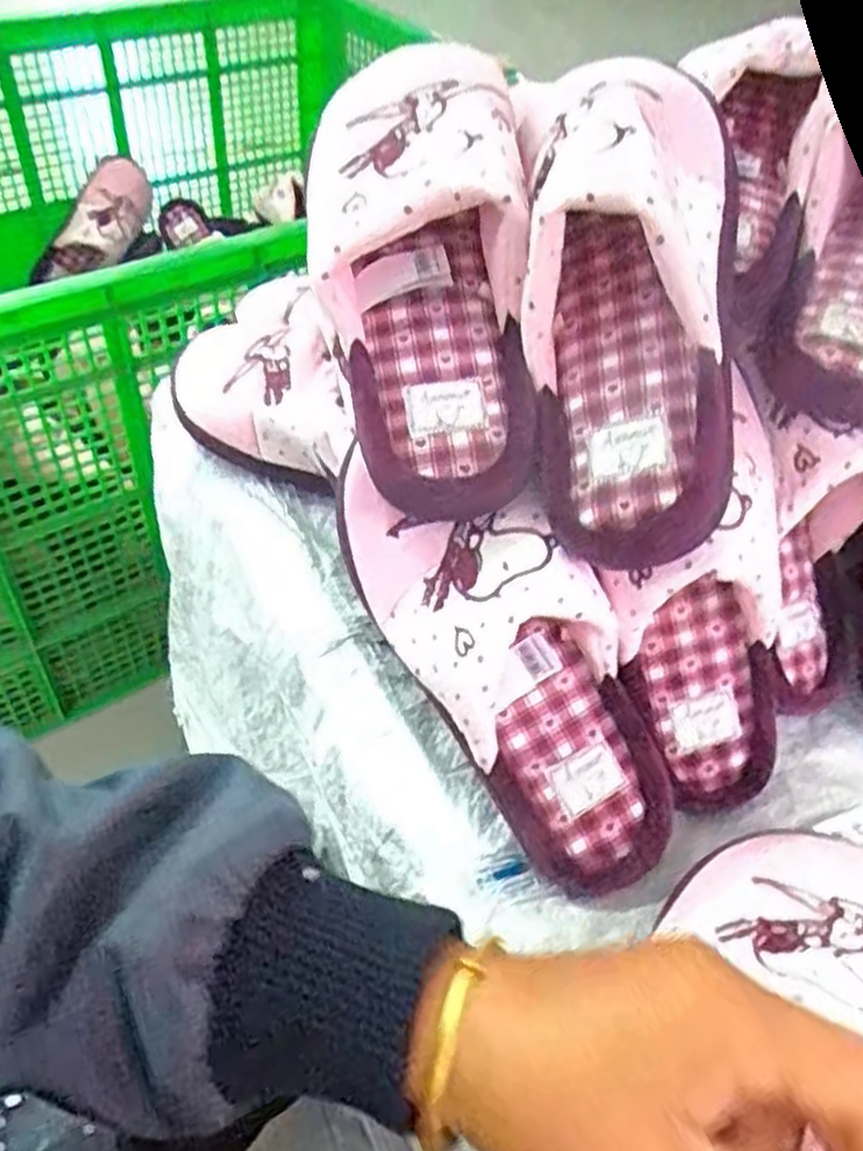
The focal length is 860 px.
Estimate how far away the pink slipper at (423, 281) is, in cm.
37.6
